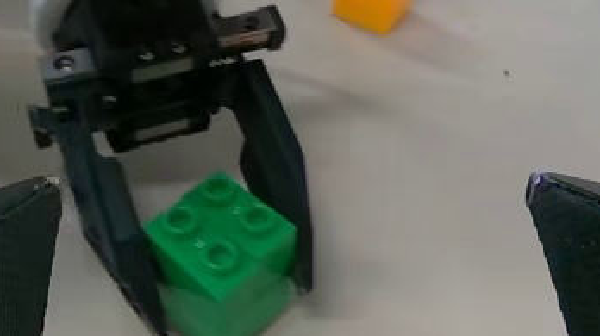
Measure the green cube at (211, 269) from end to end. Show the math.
Physical span ≈ 4.3 cm
Opposite edges: (165, 311), (276, 213)
Apparent span = sqrt((276 - 165)^2 + (311 - 213)^2) = 148 px
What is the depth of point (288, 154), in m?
0.206
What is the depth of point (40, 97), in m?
0.273
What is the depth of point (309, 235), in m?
0.198
